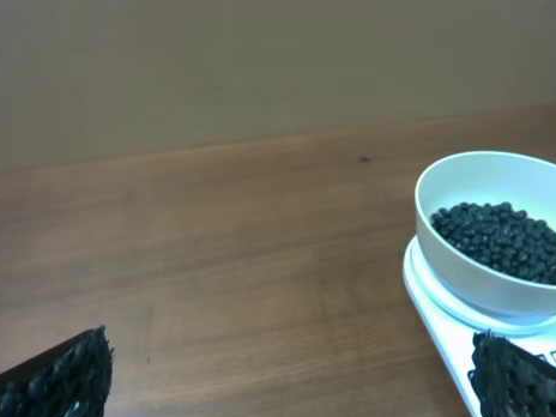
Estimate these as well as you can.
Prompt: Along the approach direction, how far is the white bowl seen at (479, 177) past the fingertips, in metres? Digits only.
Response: 0.293

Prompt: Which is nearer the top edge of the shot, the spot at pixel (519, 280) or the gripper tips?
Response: the spot at pixel (519, 280)

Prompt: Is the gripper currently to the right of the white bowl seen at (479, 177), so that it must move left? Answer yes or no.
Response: no

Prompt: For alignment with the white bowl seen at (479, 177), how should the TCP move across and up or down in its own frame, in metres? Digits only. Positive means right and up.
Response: 0.178, -0.063

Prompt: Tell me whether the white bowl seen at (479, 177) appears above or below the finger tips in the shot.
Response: above

